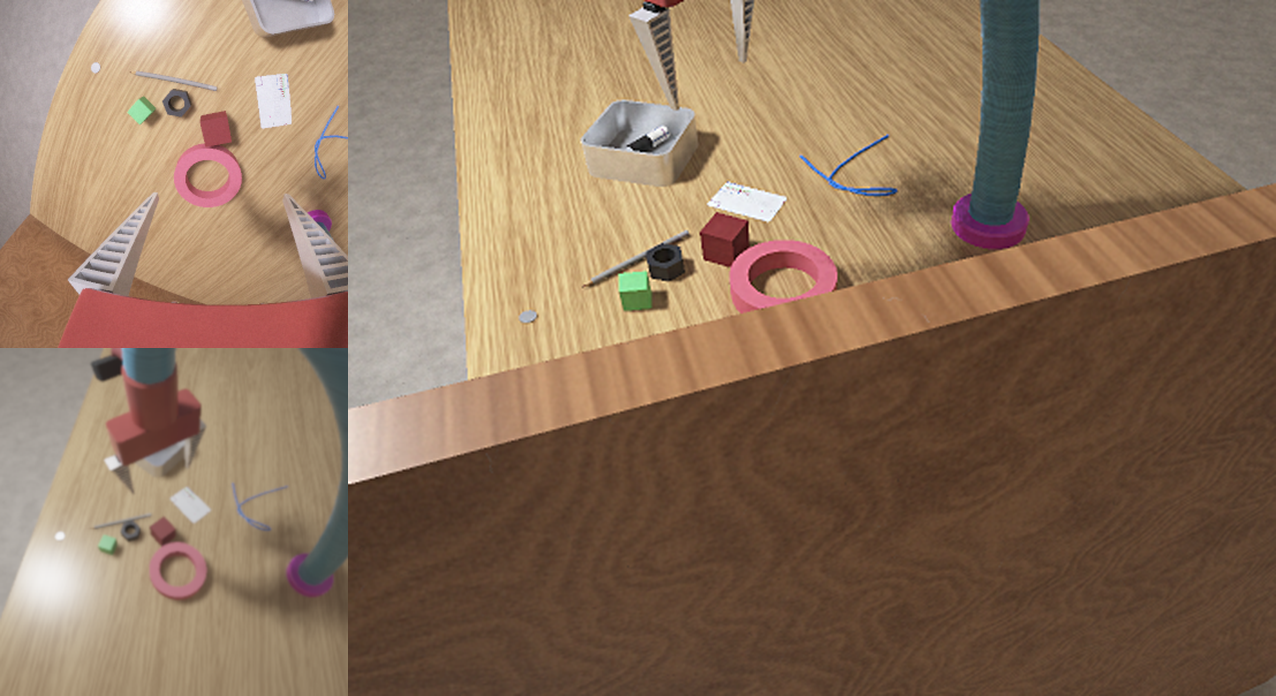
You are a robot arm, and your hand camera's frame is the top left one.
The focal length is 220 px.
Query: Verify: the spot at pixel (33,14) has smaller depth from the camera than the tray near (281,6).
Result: no
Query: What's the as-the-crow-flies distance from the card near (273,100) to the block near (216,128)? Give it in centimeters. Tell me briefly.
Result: From the card near (273,100) to the block near (216,128) it is 10.8 cm.
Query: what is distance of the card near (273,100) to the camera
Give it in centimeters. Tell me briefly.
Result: Along the camera's viewing axis, the card near (273,100) is 30.3 cm out.
